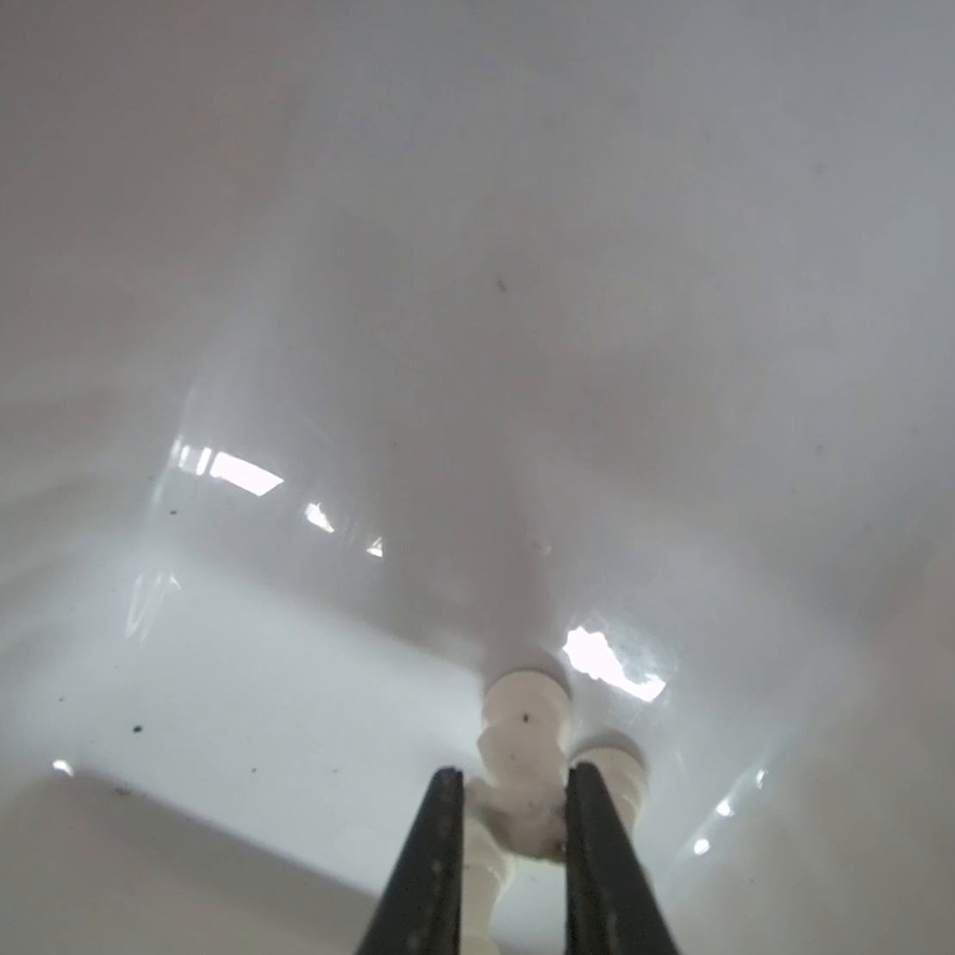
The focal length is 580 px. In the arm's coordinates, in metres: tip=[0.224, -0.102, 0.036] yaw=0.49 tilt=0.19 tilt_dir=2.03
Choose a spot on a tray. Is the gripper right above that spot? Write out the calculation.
Tray: at (247, 288)
Where the gripper would land: (512, 805)
Offset right in the picture ≈ -0.041 m
Offset up in the picture ≈ 0.075 m
Picture right, in the arm's axes = (cos(yaw), sin(yaw)) = (cos(0.49), sin(0.49)) = (0.882, 0.471)
Picture up, in the arm's axes = (-sin(yaw), cos(yaw)) = (-0.471, 0.882)
Move = offset right × picture right + offset up × picture up = -0.041 × (0.882, 0.471) + 0.075 × (-0.471, 0.882) = (-0.071, 0.047) m
New position = tip + move = (0.224, -0.102) + (-0.071, 0.047) = (0.153, -0.055) m
Length of the move = √((-0.071)² + 0.047²) = 0.085 m
Lined up (within 0.02 m)? 0.085 ≥ 0.02, so no
